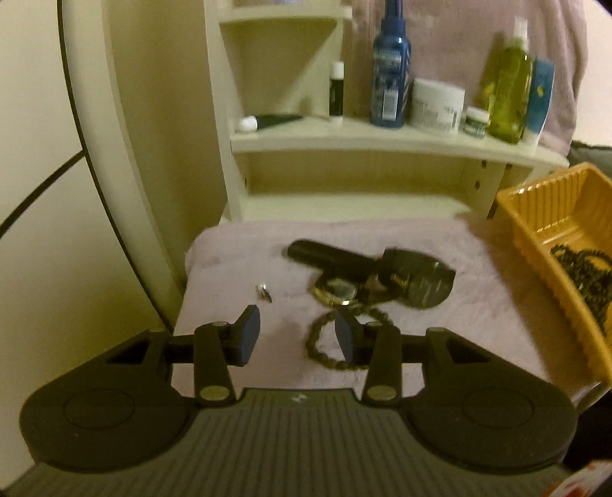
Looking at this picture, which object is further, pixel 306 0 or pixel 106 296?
pixel 106 296

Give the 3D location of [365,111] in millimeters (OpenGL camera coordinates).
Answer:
(76, 162, -309)

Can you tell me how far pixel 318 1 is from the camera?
232mm

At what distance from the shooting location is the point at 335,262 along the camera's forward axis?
0.800ft

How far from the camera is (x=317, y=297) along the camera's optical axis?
0.231m

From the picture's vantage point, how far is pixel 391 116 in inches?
10.68

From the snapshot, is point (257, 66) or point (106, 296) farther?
point (106, 296)

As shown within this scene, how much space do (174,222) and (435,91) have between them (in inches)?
16.16

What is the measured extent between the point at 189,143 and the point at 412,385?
0.376 metres

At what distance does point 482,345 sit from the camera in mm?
190

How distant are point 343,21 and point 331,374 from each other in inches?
13.78

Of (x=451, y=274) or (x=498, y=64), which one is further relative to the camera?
(x=498, y=64)

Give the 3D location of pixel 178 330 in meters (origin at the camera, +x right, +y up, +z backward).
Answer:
(-0.097, -0.065, -0.207)

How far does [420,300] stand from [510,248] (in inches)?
6.41

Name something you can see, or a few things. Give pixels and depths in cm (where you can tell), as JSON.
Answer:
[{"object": "gold-rimmed wristwatch", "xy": [338, 294], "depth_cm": 22.7}, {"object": "blue spray bottle", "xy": [390, 76], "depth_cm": 24.3}, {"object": "cream shelf", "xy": [382, 147], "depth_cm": 26.7}, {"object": "small beaded bracelet", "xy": [325, 340]}]

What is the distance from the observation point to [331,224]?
0.302 m

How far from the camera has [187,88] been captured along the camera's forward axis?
0.980ft

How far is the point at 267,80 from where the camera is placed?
29.6cm
